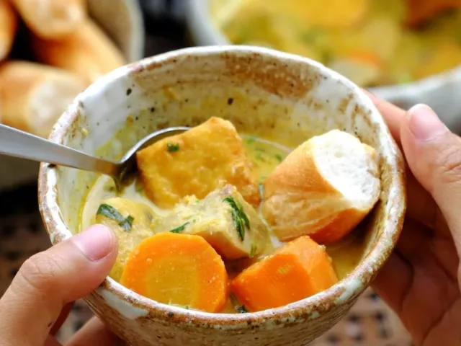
[request] Let me know whether the bowl rim seen at 263,316 is farther from the camera than 20 cm.
[reply] Yes
[request] What is the distance between the camera and the chopped parsley seen at 238,217?
[reply] Approx. 32.1 cm
[request] Camera distance of the baguette slice seen at 323,189?
[reply] Approx. 32.3 cm
[request] What is the distance between the carrot slice seen at 178,272 and the chopped parsley seen at 238,217, measured point to point?
[reply] Approx. 3.2 cm
[request] So how far away from us is the surface at 47,172 in this picture?
[reply] Approx. 31.3 cm
